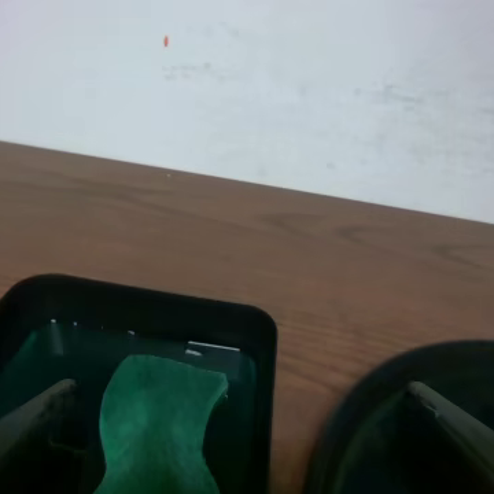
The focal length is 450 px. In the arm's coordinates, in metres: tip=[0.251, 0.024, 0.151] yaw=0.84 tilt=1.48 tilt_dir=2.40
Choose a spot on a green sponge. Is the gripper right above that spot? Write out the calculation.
Green sponge: pixel (163, 393)
Where the gripper would land: below the picture
Gap right in the picture ≈ -0.030 m
Gap up in the picture ≈ 0.120 m
Picture right, in the arm's axes = (cos(yaw), sin(yaw)) = (cos(0.84), sin(0.84)) = (0.667, 0.745)
Picture up, in the arm's axes = (-sin(yaw), cos(yaw)) = (-0.745, 0.667)
Move = gap right × picture right + gap up × picture up = -0.030 × (0.667, 0.745) + 0.120 × (-0.745, 0.667) = (-0.109, 0.058) m
New position = tip + move = (0.251, 0.024) + (-0.109, 0.058) = (0.142, 0.082) m
Distance to move = √((-0.109)² + 0.058²) = 0.123 m
Lined up (within 0.02 m)? 0.123 ≥ 0.02, so no
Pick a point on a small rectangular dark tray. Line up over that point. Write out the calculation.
Small rectangular dark tray: pixel (66, 324)
Where the gripper would land: below the picture
Gap right in the picture ≈ -0.116 m
Gap up in the picture ≈ 0.200 m
Picture right, in the arm's axes = (cos(yaw), sin(yaw)) = (cos(0.84), sin(0.84)) = (0.667, 0.745)
Picture up, in the arm's axes = (-sin(yaw), cos(yaw)) = (-0.745, 0.667)
Move = gap right × picture right + gap up × picture up = -0.116 × (0.667, 0.745) + 0.200 × (-0.745, 0.667) = (-0.226, 0.047) m
New position = tip + move = (0.251, 0.024) + (-0.226, 0.047) = (0.025, 0.071) m
Distance to move = √((-0.226)² + 0.047²) = 0.231 m
Lined up to begin with (within 0.02 m)? 0.231 ≥ 0.02, so no
